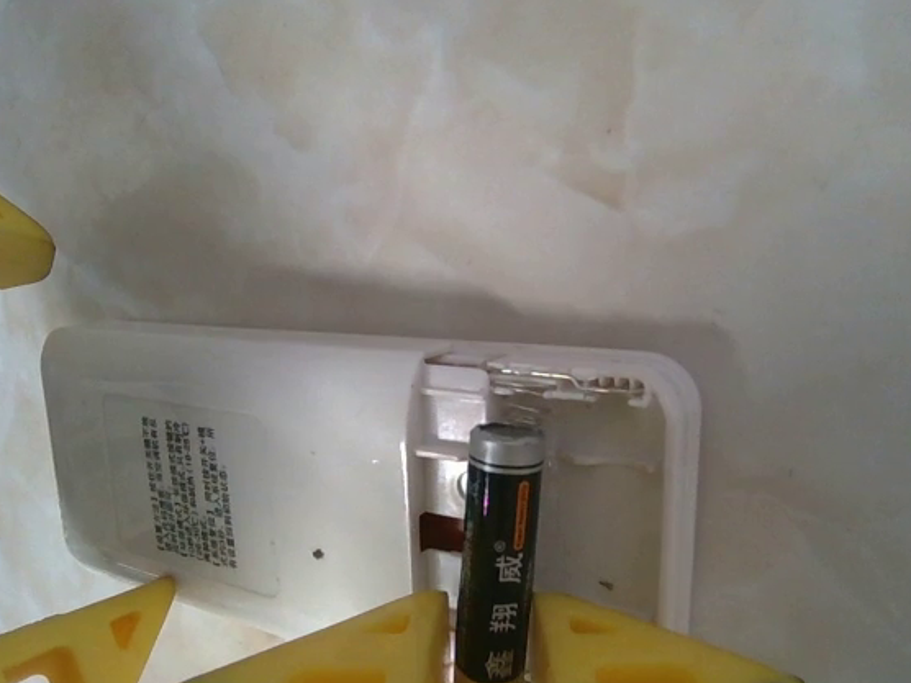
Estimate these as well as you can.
- alignment offset from the gripper axis to the battery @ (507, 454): right 0.1 cm, up 2.9 cm
